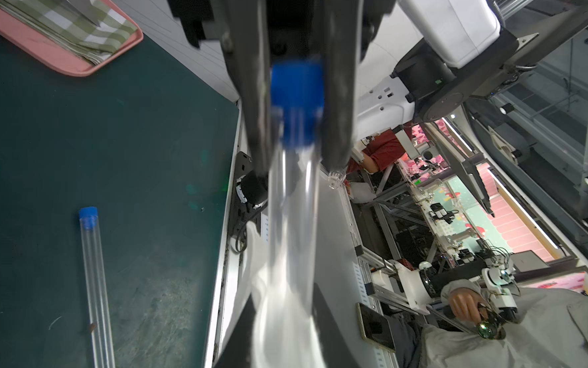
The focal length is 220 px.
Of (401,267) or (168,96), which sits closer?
(168,96)

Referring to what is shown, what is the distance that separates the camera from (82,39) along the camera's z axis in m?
0.320

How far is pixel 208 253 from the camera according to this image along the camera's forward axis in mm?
345

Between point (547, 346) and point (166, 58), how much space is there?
121.2 cm

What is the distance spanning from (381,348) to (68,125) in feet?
2.527

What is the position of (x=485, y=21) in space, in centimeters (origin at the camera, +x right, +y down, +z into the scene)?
(20.3, -16.2, 23.8)

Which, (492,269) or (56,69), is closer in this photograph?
(56,69)

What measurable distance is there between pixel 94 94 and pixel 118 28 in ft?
0.524

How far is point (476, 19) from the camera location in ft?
0.758

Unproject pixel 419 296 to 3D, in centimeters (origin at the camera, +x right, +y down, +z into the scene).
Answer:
(45.8, 38.2, 86.0)

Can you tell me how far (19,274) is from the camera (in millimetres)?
191

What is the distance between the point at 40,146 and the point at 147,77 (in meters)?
0.222

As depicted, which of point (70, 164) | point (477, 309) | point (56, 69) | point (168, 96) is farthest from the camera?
point (477, 309)

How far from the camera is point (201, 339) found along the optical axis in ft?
0.936

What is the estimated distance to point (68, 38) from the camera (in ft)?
0.997

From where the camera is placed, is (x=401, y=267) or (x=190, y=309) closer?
(x=190, y=309)

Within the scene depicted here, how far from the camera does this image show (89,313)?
215 millimetres

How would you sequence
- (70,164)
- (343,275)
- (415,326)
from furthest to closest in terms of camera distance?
1. (415,326)
2. (343,275)
3. (70,164)

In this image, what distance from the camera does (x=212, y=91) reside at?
54.8cm

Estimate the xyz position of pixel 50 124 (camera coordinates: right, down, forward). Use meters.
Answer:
(-0.293, -0.067, 0.253)

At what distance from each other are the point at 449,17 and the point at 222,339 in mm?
439

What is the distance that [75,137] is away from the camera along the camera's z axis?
268 millimetres

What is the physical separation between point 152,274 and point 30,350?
104 mm
